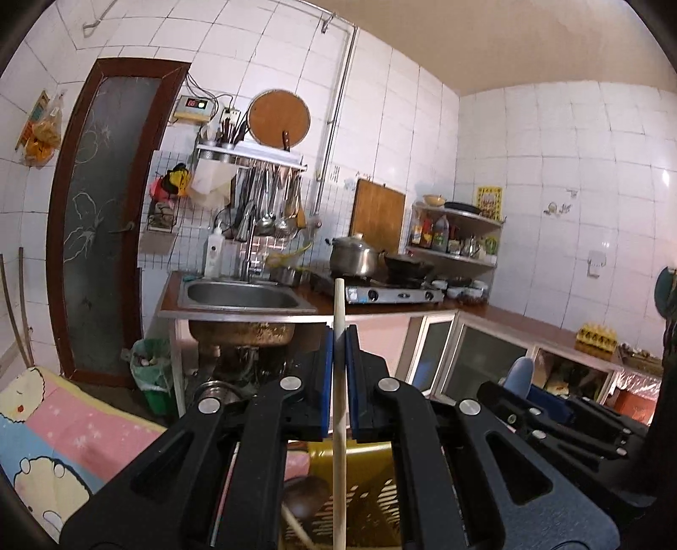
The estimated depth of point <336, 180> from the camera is 1.53 meters.
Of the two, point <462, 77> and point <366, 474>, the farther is point <462, 77>.
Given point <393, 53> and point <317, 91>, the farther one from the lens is point <393, 53>.
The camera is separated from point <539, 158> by 1.45 meters.
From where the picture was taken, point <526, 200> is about 1.59 meters away.
